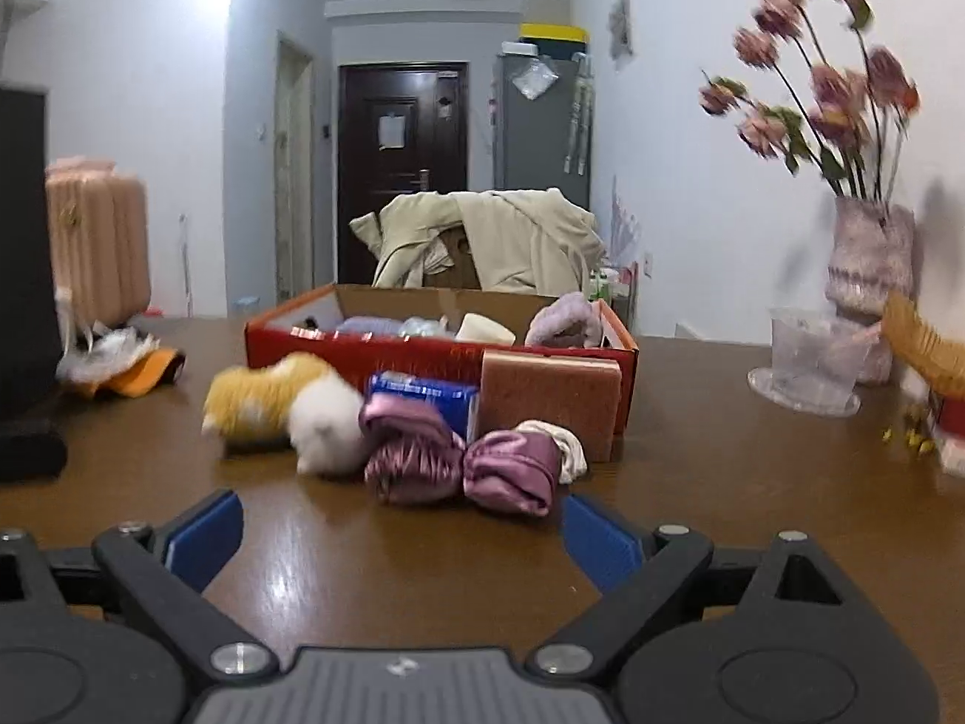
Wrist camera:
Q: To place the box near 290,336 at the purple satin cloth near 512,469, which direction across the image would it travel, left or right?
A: right
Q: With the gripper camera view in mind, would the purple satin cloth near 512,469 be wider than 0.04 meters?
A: yes
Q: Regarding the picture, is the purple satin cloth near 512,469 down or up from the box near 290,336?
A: down
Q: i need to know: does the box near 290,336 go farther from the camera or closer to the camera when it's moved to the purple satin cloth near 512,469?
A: closer
